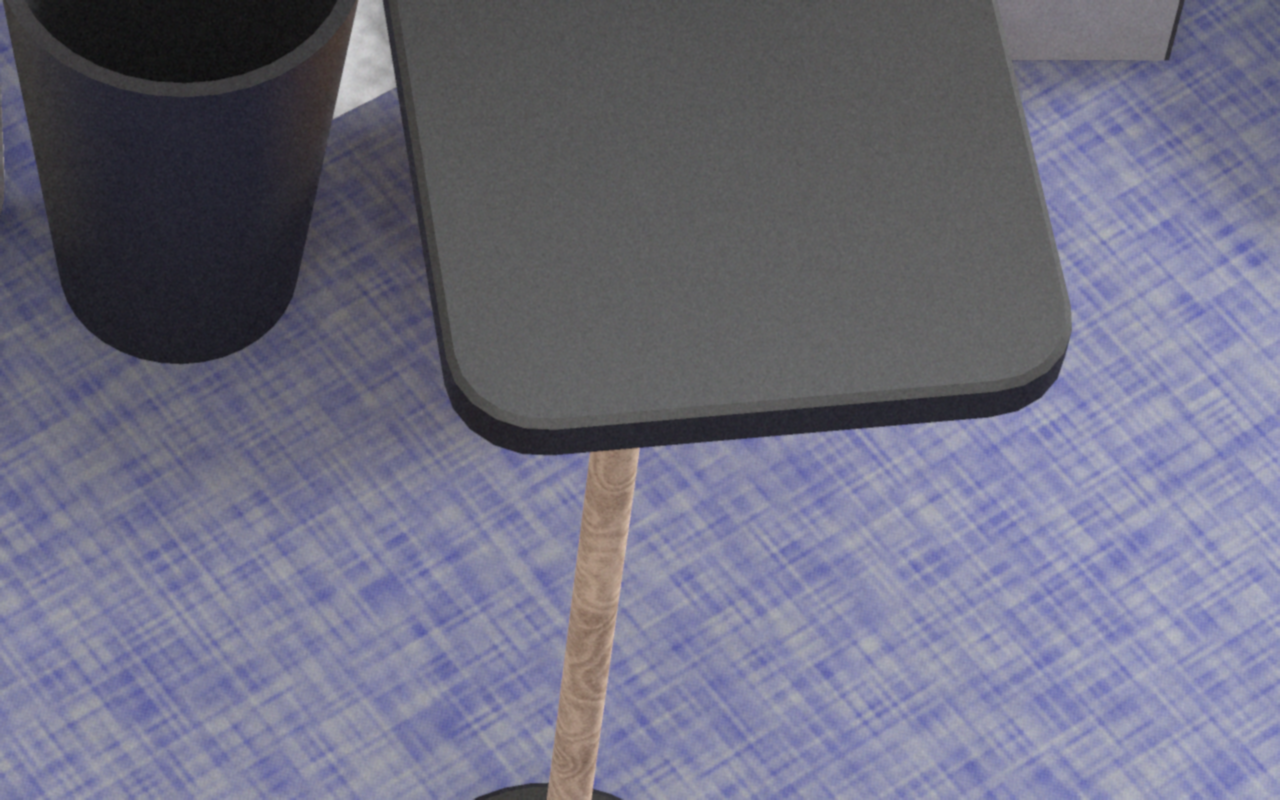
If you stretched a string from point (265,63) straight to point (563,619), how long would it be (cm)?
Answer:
12.0 centimeters
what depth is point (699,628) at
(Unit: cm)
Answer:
98.2 centimeters
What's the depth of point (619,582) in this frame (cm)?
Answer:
84.1 centimeters
